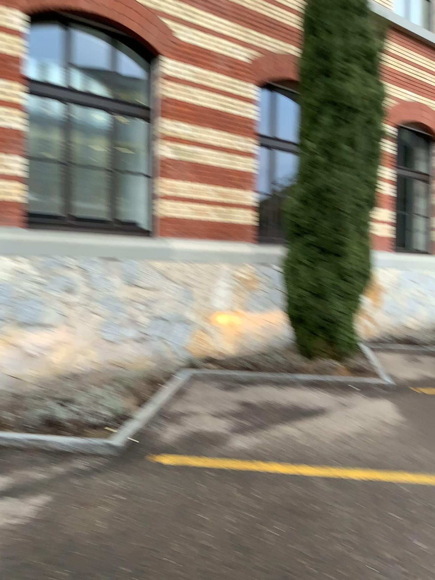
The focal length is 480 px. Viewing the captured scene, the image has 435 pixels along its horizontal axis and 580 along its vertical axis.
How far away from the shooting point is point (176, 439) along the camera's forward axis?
3775 mm

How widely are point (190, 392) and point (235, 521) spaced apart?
7.32ft

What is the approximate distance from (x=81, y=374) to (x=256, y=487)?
99.0 inches

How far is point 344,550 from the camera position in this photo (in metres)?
2.31

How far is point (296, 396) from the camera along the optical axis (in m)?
4.76

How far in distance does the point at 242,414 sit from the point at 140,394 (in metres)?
0.99

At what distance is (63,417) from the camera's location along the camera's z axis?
12.6 feet

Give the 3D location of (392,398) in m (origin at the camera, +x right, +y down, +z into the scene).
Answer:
(1.76, 1.16, 4.82)

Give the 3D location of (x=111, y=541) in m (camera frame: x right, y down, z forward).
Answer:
(-0.52, 1.27, 2.36)

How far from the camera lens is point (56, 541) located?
2.38 metres

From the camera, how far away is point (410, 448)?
3.77m

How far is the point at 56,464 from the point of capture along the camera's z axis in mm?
3344

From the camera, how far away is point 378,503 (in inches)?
111

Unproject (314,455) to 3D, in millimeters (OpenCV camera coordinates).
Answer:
(712, 1243, 3477)

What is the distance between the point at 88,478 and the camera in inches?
124
